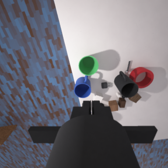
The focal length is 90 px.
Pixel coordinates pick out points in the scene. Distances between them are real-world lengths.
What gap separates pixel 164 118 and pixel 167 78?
0.32 m

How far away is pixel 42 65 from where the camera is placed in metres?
1.38

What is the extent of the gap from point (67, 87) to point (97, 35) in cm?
121.7

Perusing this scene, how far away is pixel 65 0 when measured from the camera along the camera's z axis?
0.34 metres

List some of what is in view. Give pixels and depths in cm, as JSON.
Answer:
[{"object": "cube", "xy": [98, 96], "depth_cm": 48.2}, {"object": "cup", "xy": [88, 65], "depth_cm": 44.7}, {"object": "plug", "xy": [104, 85], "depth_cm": 46.7}, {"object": "mug", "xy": [82, 88], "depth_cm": 50.4}, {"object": "bolt", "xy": [128, 67], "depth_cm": 43.7}]

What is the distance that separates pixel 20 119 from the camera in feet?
6.13

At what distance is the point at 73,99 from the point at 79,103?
13.2 centimetres

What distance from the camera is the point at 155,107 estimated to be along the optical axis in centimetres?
55.8

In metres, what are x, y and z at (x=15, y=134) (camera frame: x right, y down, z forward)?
(-1.477, 1.088, 2.070)

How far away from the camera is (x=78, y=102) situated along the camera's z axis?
65.37 inches

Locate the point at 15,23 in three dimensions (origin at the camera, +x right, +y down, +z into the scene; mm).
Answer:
(-832, -731, 1158)

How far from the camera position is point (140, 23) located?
366 millimetres

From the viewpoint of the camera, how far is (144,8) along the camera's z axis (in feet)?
1.13

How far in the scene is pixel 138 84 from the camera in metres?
0.46

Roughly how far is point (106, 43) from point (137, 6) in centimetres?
17.2
